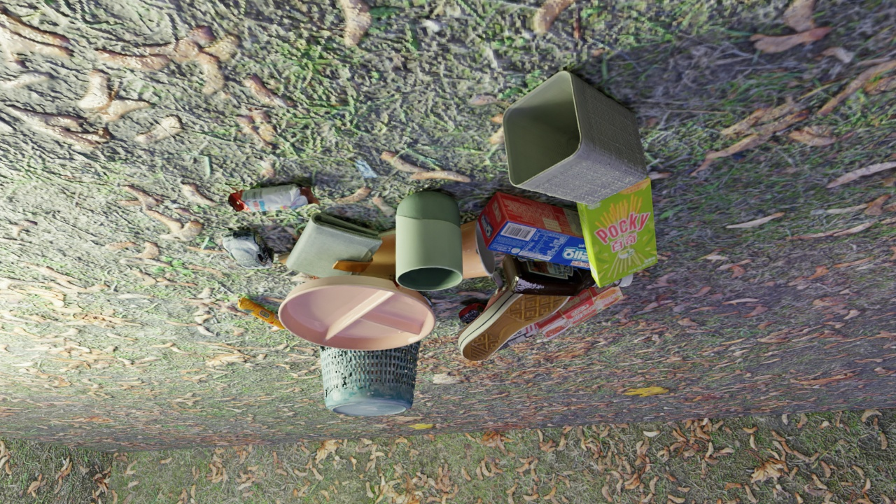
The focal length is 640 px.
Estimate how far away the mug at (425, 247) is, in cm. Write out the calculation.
Edges: (428, 190), (428, 291)
Real size ≈ 12.7 cm
Apparent size = 291 - 190 = 101 px
Depth = focal length * real size / apparent size = 640 * 12.7 / 101 = 80.5 cm
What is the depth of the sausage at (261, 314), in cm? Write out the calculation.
Edges: (237, 303), (284, 328)
Real size ≈ 9.9 cm
Apparent size = sqrt((284 - 237)^2 + (328 - 303)^2) = 53 px
Depth = focal length * real size / apparent size = 640 * 9.9 / 53 = 119.5 cm
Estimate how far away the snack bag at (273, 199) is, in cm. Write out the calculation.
Edges: (229, 203), (313, 193)
Real size ≈ 10.2 cm
Apparent size = sqrt((313 - 229)^2 + (203 - 193)^2) = 85 px
Depth = focal length * real size / apparent size = 640 * 10.2 / 85 = 76.8 cm
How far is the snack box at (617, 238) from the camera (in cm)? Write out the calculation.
Edges: (649, 178), (599, 286)
Real size ≈ 14.9 cm
Apparent size = sqrt((649 - 599)^2 + (286 - 178)^2) = 119 px
Depth = focal length * real size / apparent size = 640 * 14.9 / 119 = 80.1 cm
